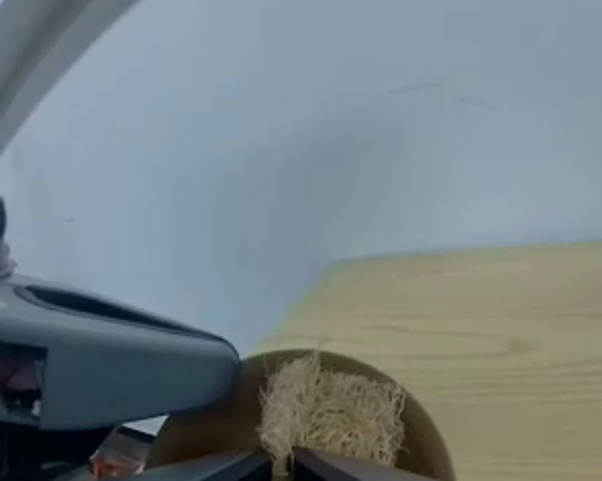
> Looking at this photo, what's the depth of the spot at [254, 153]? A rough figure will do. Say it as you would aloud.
five hundred twelve millimetres
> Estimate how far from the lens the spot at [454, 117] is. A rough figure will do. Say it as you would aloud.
three hundred ninety-two millimetres
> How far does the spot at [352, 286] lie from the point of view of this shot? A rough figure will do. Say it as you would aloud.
three hundred ninety-eight millimetres
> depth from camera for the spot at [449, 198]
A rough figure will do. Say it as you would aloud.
four hundred twenty millimetres
